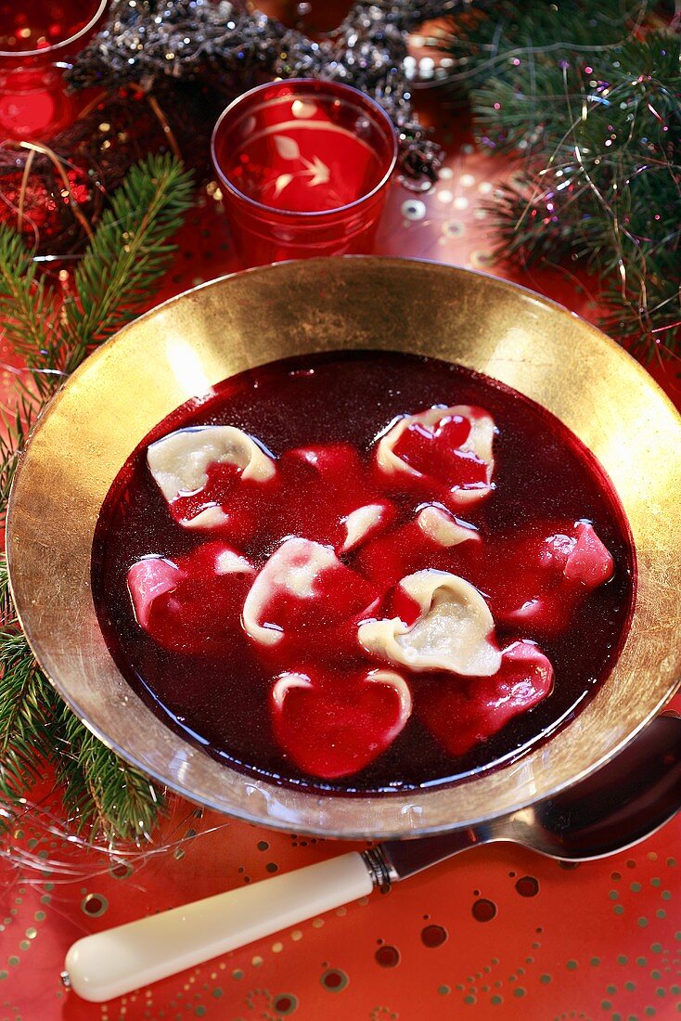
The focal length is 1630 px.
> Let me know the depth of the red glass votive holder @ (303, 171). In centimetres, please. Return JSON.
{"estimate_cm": 60.7}
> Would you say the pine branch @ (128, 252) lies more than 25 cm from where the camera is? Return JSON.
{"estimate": true}
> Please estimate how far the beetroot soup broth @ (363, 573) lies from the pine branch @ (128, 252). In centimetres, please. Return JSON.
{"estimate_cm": 16.1}
